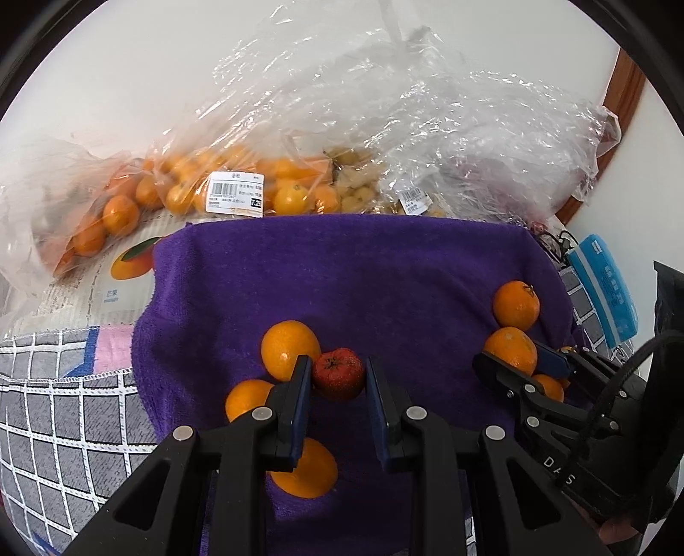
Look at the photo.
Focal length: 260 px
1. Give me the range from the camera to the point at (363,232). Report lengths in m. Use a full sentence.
The point at (363,232) is at a depth of 0.189 m.
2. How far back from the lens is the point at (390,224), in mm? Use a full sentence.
The point at (390,224) appears at a camera distance of 192 mm.
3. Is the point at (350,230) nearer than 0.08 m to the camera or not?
No.
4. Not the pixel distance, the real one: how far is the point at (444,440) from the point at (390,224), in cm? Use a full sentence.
Between the point at (444,440) and the point at (390,224), the distance is 16.2 cm.
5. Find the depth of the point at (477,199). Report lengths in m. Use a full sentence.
Along the camera's viewing axis, the point at (477,199) is 0.219 m out.
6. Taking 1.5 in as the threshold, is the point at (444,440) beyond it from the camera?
Yes.
